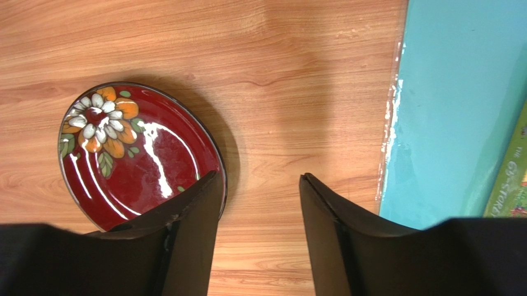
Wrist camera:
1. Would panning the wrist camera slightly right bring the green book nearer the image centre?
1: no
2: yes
2
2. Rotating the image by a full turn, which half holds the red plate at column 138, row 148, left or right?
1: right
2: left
2
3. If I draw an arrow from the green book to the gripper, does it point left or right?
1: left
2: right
1
